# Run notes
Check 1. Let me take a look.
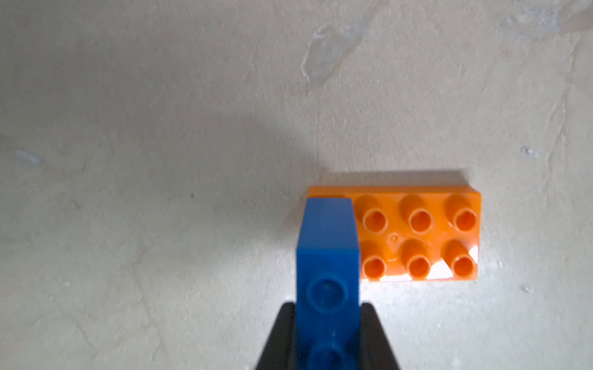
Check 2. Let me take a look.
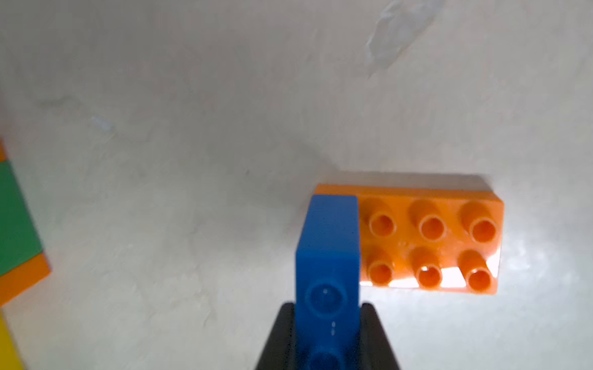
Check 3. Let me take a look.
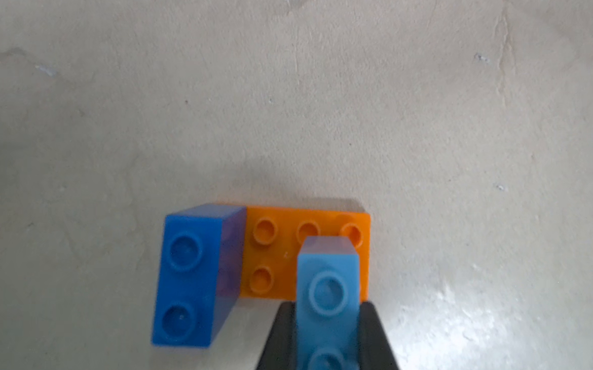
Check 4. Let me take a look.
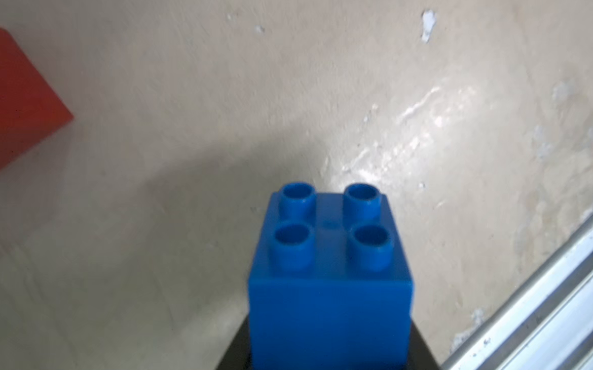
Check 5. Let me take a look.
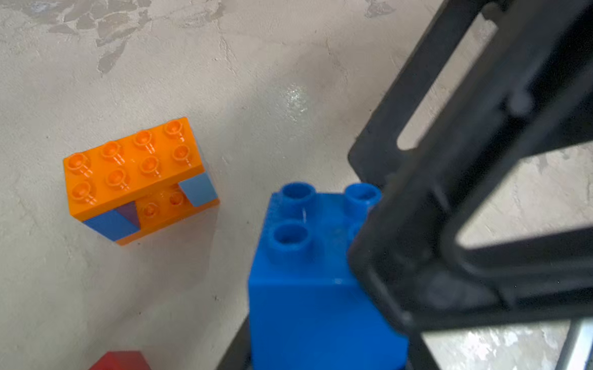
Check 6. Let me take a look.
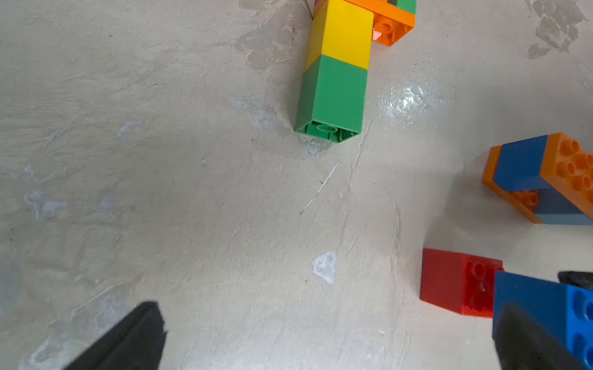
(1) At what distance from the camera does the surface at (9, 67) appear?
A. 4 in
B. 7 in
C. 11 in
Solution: B. 7 in
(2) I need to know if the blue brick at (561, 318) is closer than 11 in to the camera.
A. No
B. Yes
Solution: B. Yes
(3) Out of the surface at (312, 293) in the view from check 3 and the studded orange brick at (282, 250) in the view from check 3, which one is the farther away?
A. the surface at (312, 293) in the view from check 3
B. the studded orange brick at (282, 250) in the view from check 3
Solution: B. the studded orange brick at (282, 250) in the view from check 3
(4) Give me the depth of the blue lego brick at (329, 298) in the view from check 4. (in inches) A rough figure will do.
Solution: 3 in
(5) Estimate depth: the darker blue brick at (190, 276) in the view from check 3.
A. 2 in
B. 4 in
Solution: B. 4 in
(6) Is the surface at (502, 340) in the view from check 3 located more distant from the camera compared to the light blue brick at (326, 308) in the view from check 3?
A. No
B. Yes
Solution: B. Yes
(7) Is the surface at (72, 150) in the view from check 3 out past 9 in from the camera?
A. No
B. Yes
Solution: A. No
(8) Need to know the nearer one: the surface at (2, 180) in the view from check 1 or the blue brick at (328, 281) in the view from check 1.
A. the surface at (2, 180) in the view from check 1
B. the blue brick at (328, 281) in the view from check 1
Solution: B. the blue brick at (328, 281) in the view from check 1
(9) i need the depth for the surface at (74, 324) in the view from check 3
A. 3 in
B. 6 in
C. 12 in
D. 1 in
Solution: B. 6 in
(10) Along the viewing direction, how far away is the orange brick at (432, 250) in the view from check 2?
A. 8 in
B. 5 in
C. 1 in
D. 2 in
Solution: B. 5 in
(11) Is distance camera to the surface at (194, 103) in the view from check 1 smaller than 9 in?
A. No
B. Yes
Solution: B. Yes
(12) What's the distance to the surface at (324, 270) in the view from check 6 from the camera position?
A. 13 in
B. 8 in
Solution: B. 8 in
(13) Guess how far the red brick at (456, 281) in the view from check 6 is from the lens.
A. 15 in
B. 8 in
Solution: B. 8 in
